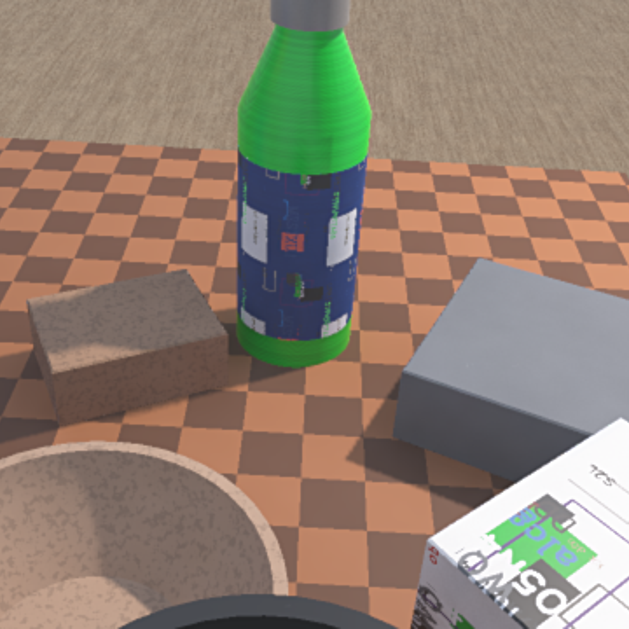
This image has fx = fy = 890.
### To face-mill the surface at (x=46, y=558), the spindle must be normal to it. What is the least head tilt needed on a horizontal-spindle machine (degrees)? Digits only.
39

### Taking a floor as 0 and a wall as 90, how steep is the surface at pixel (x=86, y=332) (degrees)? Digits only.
0

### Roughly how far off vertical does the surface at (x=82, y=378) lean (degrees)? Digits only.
0

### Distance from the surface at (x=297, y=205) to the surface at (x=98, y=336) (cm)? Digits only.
9.7

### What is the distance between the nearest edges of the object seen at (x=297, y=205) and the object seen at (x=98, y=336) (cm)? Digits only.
1.6

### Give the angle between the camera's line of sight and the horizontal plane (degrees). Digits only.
35

